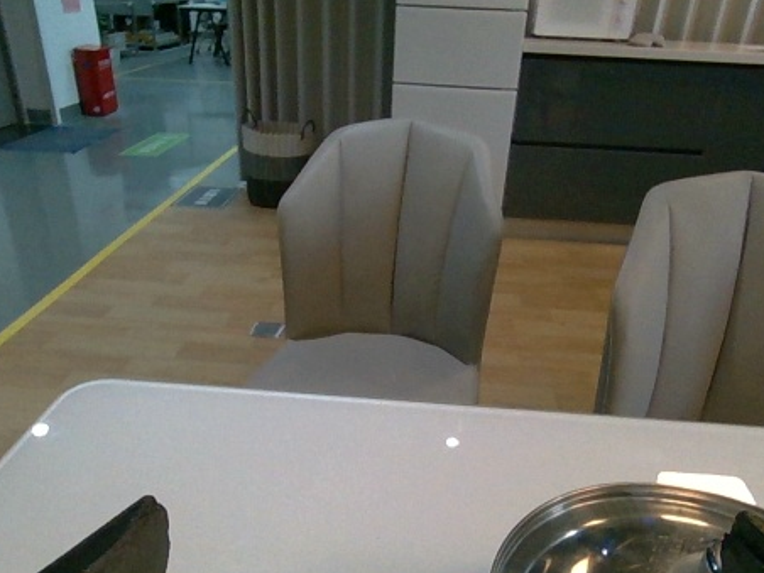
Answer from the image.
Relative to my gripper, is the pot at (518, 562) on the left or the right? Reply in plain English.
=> Measured against the claw, the pot at (518, 562) lies right.
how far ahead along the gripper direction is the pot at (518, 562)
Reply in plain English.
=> The remaining forward travel before the fingers are even with the pot at (518, 562) is 0.21 meters.
